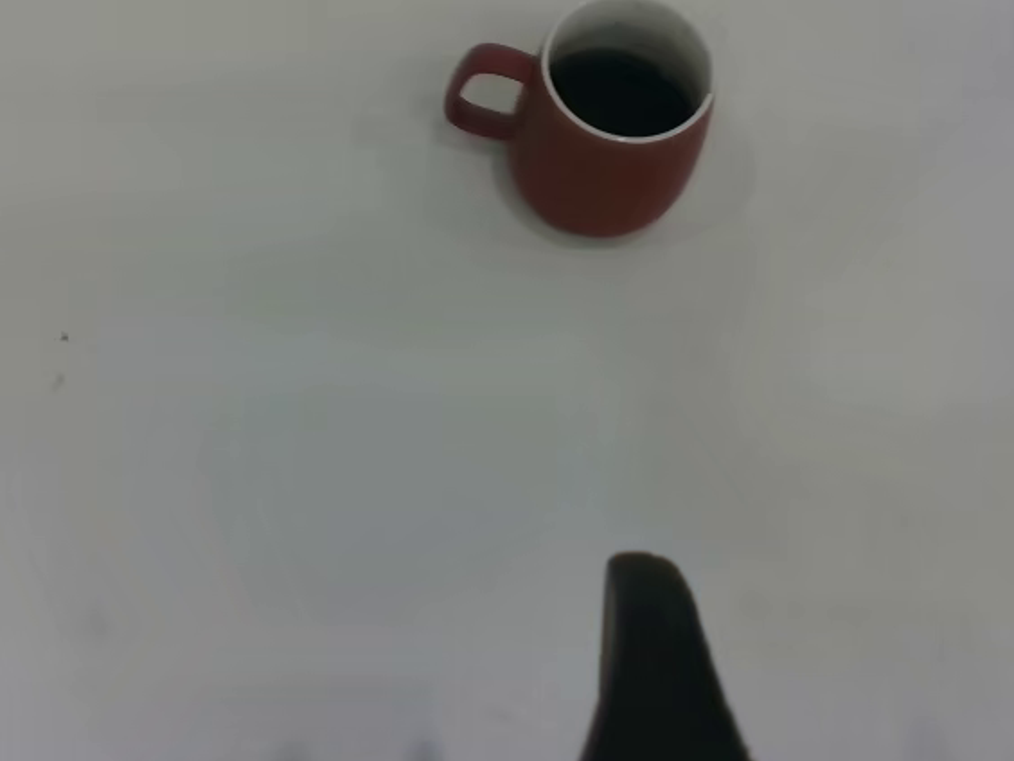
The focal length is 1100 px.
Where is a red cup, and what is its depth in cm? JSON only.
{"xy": [595, 182], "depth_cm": 48.8}
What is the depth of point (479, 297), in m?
0.526
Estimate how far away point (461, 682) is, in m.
0.468
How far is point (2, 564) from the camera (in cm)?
47.4
